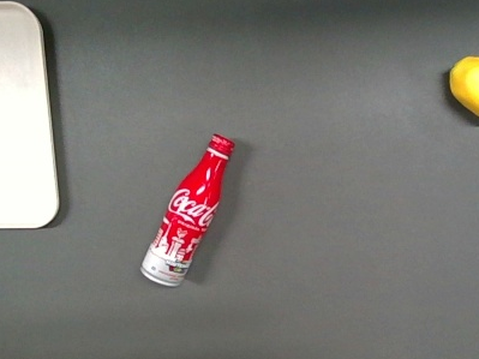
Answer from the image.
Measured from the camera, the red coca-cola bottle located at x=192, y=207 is 524 millimetres away.
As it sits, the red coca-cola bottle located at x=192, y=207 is 51 millimetres tall.
